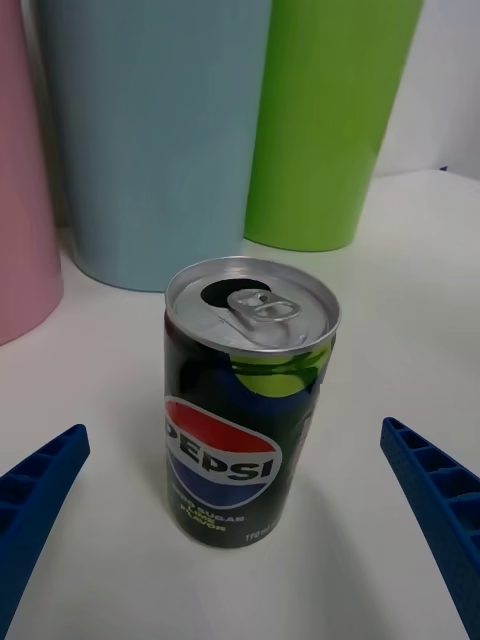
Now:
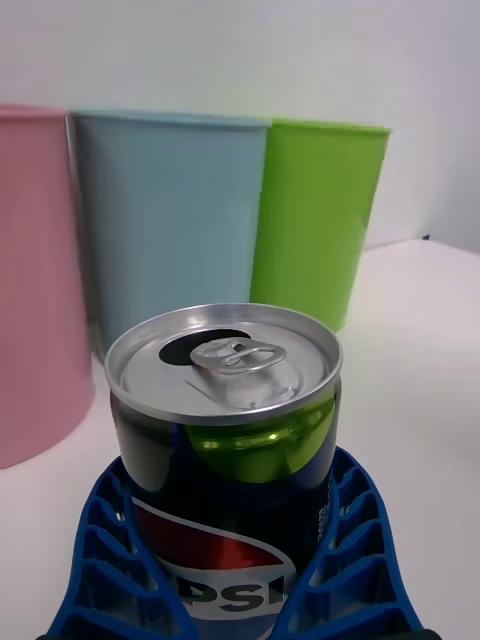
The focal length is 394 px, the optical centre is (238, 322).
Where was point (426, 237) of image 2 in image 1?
[444, 168]
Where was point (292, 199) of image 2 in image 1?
[304, 70]
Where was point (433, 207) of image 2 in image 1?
[454, 135]
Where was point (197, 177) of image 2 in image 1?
out of view
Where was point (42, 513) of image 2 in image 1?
out of view
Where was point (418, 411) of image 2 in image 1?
[436, 325]
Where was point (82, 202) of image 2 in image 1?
[42, 39]
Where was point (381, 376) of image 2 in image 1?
[394, 291]
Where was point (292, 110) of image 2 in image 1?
out of view
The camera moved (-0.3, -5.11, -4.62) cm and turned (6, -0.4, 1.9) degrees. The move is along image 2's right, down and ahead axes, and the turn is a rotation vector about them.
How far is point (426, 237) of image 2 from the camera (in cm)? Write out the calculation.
Same point in image 1: (444, 168)
Lens distortion: small
Corrected for the turn = (444, 168) rotated by (-6, 0.4, -1.9) degrees = (436, 207)
Shift in y = 207 - 237 = -30 px
Pixels from centre = 207 - 322 = -115 px
Depth = (focal length · move down - pixels from centre · move ahead) / shift = (394 · (-5.11) - (-115) · (-4.62)) / (-30) = (-2013.34 - 531.3) / (-30) = -2544.64 / (-30) = 84.8 cm
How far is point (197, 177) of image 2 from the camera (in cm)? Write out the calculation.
Same point in image 1: out of view, so can't triangulate
Depth ≈ 26.9 cm
